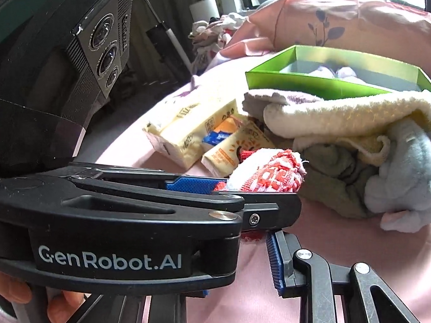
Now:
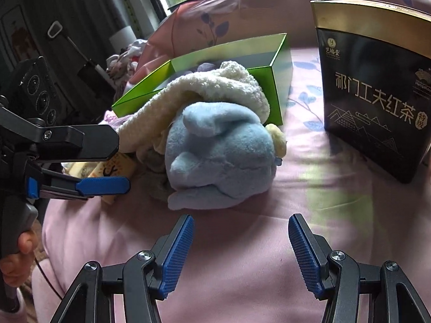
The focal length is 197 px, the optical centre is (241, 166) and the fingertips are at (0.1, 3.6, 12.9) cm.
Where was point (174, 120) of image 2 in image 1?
[412, 136]
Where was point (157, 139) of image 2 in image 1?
[358, 141]
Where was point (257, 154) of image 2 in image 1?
out of view
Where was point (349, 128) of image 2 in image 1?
out of view
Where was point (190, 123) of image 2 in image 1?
out of view
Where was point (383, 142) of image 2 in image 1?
out of view
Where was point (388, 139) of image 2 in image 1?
out of view
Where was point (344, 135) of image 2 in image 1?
out of view
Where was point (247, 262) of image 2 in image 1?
[423, 282]
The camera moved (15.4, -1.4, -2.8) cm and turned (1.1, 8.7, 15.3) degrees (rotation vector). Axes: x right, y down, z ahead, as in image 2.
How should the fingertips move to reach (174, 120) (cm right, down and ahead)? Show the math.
Same point in image 1: (412, 136)
Lens distortion: too large to triangulate
Depth: about 15.0 cm
Right of the camera: about -5.5 cm
Down from the camera: about -3.7 cm
Offset = (right, down, depth) - fingertips = (-5.5, -3.7, 15.0) - (0.1, 3.6, 12.9) = (-5.6, -7.3, 2.1) cm
Between the fingers? no
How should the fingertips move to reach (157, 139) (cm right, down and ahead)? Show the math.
Same point in image 1: (358, 141)
Lens distortion: too large to triangulate
Depth: about 18.2 cm
Right of the camera: about -8.4 cm
Down from the camera: about -2.7 cm
Offset = (right, down, depth) - fingertips = (-8.4, -2.7, 18.2) - (0.1, 3.6, 12.9) = (-8.5, -6.3, 5.3) cm
Between the fingers? no
